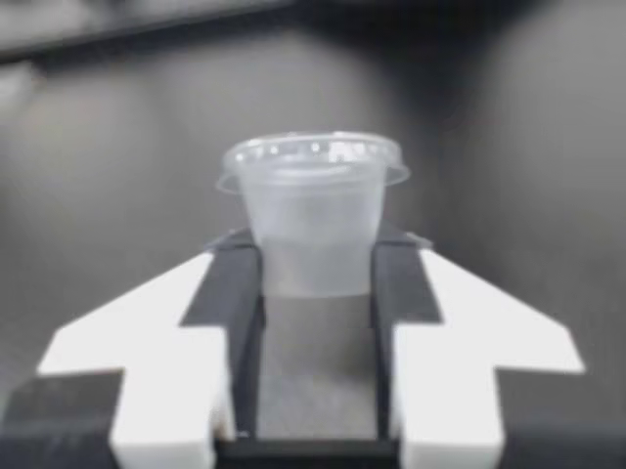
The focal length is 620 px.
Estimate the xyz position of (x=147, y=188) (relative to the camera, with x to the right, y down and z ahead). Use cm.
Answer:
(-9.1, -3.1, 34.7)

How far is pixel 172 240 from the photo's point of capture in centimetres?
30.6

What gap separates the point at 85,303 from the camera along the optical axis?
28.5 centimetres

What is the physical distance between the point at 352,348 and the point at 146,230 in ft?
0.446

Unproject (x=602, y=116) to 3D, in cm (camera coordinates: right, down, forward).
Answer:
(14.7, -6.4, 31.3)

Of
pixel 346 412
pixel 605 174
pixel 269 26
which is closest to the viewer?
pixel 346 412

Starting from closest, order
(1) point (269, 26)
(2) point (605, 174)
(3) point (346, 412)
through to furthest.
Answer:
(3) point (346, 412)
(2) point (605, 174)
(1) point (269, 26)

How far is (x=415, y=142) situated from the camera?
12.91 inches

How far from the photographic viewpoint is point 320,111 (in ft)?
1.217

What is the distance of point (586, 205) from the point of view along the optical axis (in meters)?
0.268

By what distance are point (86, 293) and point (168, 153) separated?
0.112 meters

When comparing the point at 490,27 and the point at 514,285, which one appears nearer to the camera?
the point at 514,285

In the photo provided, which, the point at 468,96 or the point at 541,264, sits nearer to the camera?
the point at 541,264

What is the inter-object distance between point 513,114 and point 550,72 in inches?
1.82

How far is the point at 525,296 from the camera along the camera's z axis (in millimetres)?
238

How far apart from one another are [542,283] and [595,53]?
0.621 ft

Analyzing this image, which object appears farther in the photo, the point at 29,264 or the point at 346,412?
the point at 29,264

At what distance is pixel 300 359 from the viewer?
23.8 cm

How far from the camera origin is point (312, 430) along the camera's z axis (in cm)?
21.5

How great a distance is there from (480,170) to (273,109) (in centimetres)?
14.3

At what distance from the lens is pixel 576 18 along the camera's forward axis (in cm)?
39.5

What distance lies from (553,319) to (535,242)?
4.1 centimetres

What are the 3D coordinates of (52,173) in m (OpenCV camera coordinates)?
(-0.160, -0.044, 0.387)
